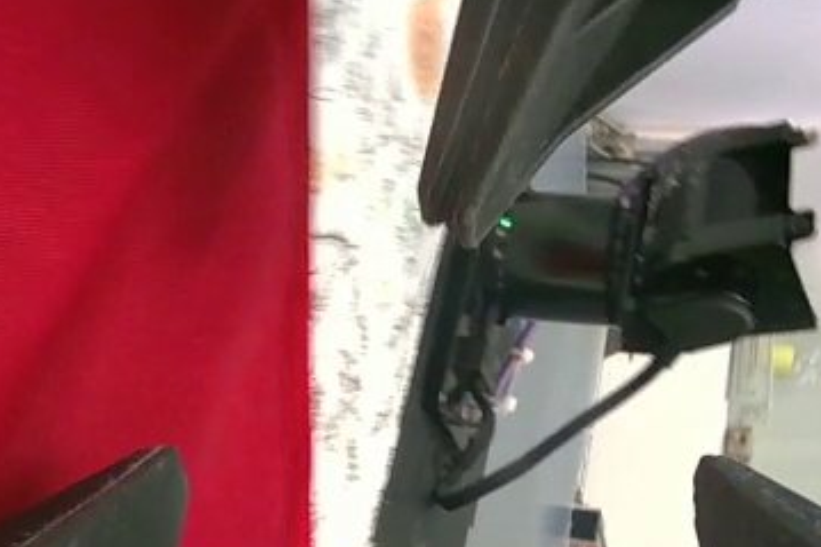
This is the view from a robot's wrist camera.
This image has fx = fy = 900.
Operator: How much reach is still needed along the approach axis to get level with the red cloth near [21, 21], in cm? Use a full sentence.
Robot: Only counting the approach direction, the red cloth near [21, 21] is forward of the fingertip plane by 5.0 cm.
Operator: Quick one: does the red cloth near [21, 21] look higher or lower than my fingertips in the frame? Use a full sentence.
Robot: The red cloth near [21, 21] is higher in the frame.
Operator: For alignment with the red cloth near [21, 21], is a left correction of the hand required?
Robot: Yes
